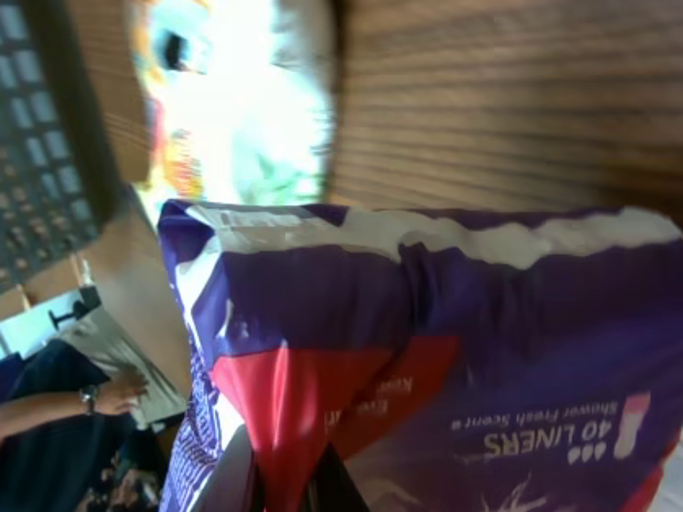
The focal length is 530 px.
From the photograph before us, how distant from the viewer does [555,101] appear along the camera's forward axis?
17.1 cm

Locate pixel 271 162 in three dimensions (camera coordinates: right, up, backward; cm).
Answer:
(-3.3, 4.3, -24.4)

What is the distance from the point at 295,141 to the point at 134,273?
49.0cm

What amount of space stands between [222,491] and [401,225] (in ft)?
0.229

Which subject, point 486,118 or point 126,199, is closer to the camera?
point 486,118

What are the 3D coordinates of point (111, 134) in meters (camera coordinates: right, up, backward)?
(-0.229, 0.121, -0.505)

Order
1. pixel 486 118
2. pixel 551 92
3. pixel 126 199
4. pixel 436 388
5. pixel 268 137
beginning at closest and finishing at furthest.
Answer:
pixel 436 388
pixel 551 92
pixel 486 118
pixel 268 137
pixel 126 199

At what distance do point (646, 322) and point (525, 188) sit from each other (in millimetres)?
82

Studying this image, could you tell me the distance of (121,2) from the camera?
0.370 metres

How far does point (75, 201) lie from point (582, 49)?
18.92 inches

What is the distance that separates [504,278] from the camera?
4.44 inches

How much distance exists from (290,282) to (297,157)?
0.545 ft

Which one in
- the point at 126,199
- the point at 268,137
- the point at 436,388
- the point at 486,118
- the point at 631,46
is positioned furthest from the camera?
the point at 126,199

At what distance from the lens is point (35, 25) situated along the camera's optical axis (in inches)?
17.10

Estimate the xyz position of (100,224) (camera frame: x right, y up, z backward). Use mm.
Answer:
(-258, 34, -540)

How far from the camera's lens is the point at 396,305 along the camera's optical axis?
10.0 centimetres

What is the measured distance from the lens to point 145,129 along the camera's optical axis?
432 mm

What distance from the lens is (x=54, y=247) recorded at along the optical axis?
50.5 centimetres

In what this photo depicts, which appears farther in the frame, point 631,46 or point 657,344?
point 631,46

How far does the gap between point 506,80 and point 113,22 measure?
0.338 meters

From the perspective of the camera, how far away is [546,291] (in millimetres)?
114

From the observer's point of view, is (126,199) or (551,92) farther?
(126,199)

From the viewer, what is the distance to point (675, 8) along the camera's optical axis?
140 mm
